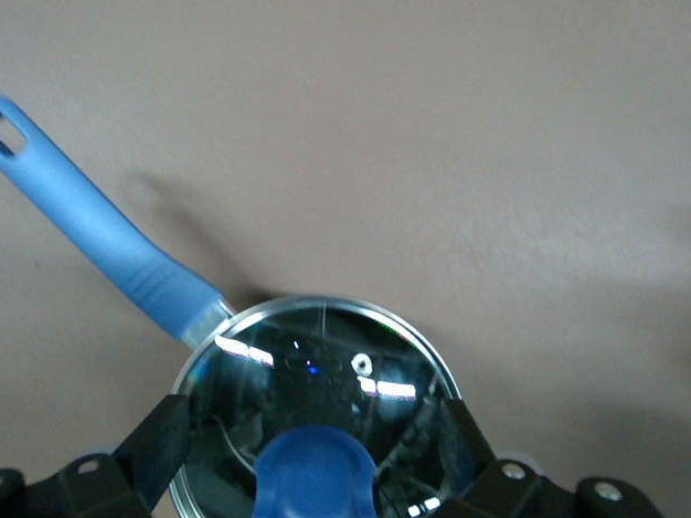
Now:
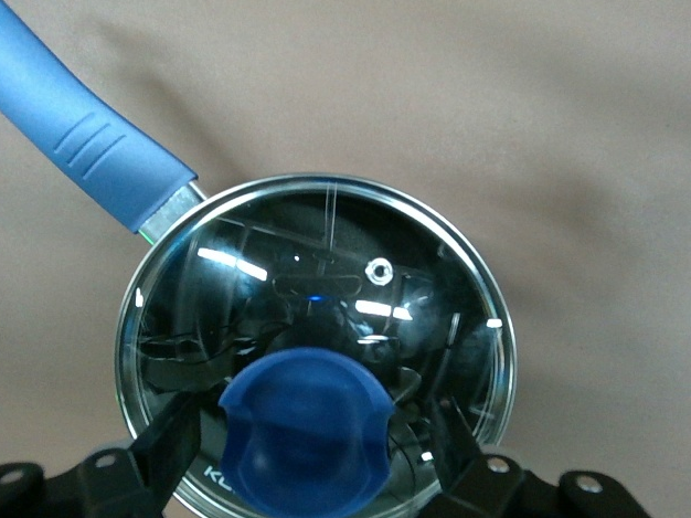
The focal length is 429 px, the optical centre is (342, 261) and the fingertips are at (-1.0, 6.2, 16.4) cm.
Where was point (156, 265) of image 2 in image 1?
[196, 365]
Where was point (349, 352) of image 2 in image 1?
[342, 426]
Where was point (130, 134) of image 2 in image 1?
[177, 269]
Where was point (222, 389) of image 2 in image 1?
[245, 460]
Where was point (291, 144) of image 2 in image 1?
[292, 256]
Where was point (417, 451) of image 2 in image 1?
[406, 506]
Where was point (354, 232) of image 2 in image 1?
[343, 325]
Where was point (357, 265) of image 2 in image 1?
[345, 351]
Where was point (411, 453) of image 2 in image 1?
[400, 508]
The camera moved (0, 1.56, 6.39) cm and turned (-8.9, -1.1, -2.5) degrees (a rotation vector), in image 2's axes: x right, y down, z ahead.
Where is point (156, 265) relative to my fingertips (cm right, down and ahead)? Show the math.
Match in image 1: (196, 365)
Lens distortion: small
With the camera's turn undone = (196, 365) rotated by (8.9, 1.1, 2.5) degrees = (206, 290)
Shift in x = 206 - 156 = 50 px
Pixels from centre = 206 - 342 = -136 px
Depth = (focal length * move right - pixels from centre * move ahead) / shift = (429 * 0 - (-136) * 6.39) / 50 = (0 - (-869.04)) / 50 = 869.04 / 50 = 17.4 cm
Right of the camera = (x - centre x) * depth / focal length = (156 - 342) * 17.4 / 429 = -7.5 cm
Down from the camera = (y - centre y) * depth / focal length = (265 - 261) * 17.4 / 429 = 0.2 cm
Offset = (right, down, depth) - fingertips = (-7.5, 0.2, 17.4) - (-1.0, 6.2, 16.4) = (-6.5, -6.0, 1.0) cm
Between the fingers? no
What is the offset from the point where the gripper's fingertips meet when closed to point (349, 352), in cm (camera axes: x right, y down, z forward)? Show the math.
Match in image 1: (342, 426)
Lens distortion: small
With the camera's turn undone = (342, 426) rotated by (8.9, 1.1, 2.5) degrees = (345, 353)
Shift in x = 345 - 349 = -4 px, too small to triangulate
Depth by eye: about 17.1 cm
Right of the camera = (x - centre x) * depth / focal length = (349 - 342) * 17.1 / 429 = 0.3 cm
Down from the camera = (y - centre y) * depth / focal length = (352 - 261) * 17.1 / 429 = 3.6 cm
Offset = (right, down, depth) - fingertips = (0.3, 3.6, 17.1) - (-1.0, 6.2, 16.4) = (1.3, -2.6, 0.7) cm
Between the fingers? no
